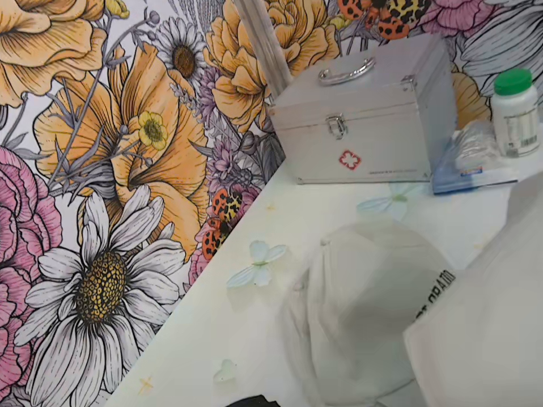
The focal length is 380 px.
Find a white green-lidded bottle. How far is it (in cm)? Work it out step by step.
Position in the image: (514, 104)
Endpoints: (513, 69), (516, 156)
Size in the image = √((516 − 513)² + (156 − 69)²) = 87 px
Actual size ≈ 11.1 cm
Distance from the camera = focal length × actual size / size in the image = 380 × 11.1 / 87 = 48.5 cm
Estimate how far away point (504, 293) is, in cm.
15.9
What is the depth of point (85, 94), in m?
0.566
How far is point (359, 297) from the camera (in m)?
0.389
